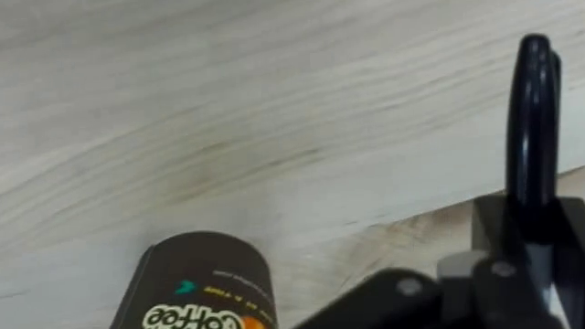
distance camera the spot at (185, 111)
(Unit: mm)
274
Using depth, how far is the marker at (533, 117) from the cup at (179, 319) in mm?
157
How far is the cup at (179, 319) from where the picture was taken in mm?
255
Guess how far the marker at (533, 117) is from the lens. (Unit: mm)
151
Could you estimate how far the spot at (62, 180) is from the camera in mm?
292
